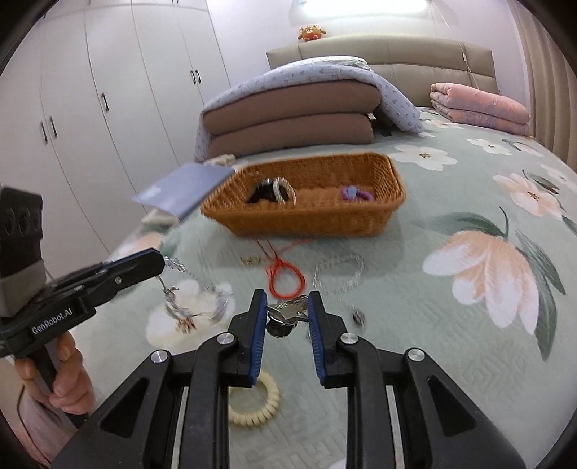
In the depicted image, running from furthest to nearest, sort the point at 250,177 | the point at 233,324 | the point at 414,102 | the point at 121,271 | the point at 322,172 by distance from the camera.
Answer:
1. the point at 414,102
2. the point at 250,177
3. the point at 322,172
4. the point at 121,271
5. the point at 233,324

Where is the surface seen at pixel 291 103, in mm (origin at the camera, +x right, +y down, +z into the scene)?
(14, -441, 619)

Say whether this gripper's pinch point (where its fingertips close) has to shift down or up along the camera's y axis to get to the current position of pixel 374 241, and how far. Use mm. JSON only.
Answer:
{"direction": "up", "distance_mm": 34}

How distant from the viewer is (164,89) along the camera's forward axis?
112.0 centimetres

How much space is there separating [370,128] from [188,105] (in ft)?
4.743

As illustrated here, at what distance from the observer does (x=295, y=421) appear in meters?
0.133

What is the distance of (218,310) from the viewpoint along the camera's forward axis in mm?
245

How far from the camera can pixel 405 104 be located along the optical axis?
1.786 ft

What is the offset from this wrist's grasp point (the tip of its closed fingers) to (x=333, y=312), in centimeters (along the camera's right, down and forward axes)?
(4.5, 3.5, 8.1)

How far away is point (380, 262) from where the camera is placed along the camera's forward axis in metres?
0.245

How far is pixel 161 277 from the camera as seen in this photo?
0.318m

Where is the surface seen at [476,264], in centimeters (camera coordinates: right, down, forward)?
(22.9, 2.9, 19.6)

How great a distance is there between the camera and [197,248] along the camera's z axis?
0.358 m

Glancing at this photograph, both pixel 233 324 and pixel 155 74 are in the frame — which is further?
pixel 155 74

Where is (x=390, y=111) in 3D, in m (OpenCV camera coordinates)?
(0.340, -0.424, 0.583)

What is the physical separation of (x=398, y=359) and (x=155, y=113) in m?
1.658

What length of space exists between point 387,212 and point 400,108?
1.843 ft

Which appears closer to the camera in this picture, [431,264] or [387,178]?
[431,264]

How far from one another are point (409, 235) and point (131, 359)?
40.3 centimetres

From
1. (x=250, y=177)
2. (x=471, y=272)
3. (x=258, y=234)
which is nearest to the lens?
(x=471, y=272)

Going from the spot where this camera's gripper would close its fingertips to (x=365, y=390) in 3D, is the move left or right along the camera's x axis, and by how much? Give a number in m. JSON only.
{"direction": "right", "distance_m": 0.022}

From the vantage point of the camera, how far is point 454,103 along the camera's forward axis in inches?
29.27

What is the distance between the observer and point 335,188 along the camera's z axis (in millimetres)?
389

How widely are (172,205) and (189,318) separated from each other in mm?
326

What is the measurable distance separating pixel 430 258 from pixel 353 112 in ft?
1.918

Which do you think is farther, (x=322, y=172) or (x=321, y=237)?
(x=322, y=172)

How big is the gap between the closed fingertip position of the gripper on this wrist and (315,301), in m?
0.022
